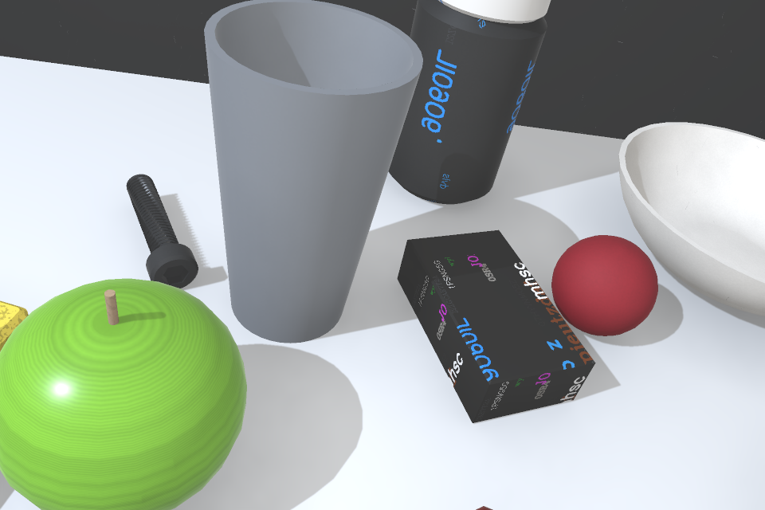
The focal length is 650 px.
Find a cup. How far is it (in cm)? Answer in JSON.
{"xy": [302, 151], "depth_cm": 18.6}
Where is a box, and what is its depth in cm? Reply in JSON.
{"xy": [492, 325], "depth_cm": 24.3}
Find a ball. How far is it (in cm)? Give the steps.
Location: (605, 285)
Opposite edges: (551, 285), (657, 285)
Span in pixels = 657 - 551 = 106 px
True span ~ 4.1 cm
Depth = focal length * true span / span in pixels = 650 * 4.1 / 106 = 25.1 cm
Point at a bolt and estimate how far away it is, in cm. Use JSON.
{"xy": [160, 236], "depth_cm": 26.3}
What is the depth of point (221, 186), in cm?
21.7
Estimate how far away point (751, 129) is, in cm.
59.8
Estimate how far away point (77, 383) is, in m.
0.15
